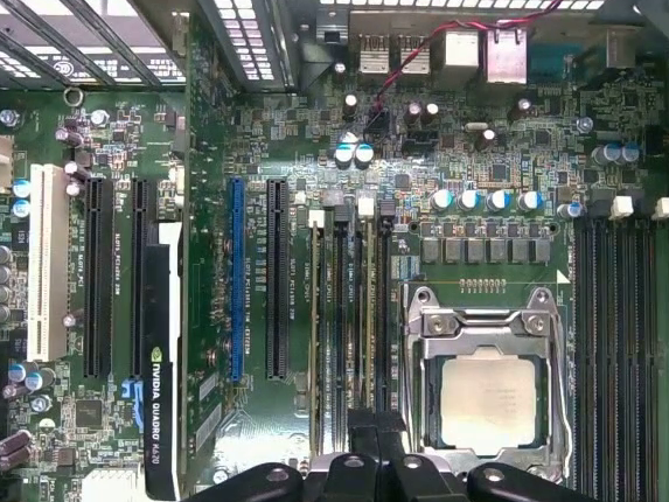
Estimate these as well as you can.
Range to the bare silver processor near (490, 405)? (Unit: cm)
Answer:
20.6 centimetres
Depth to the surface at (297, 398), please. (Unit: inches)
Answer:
8.4 inches
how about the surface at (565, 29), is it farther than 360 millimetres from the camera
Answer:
no
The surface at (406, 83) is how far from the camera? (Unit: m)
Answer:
0.213 metres
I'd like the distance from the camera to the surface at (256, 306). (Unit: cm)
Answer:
21.6 centimetres
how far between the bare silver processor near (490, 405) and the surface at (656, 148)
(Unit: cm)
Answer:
14.6 centimetres
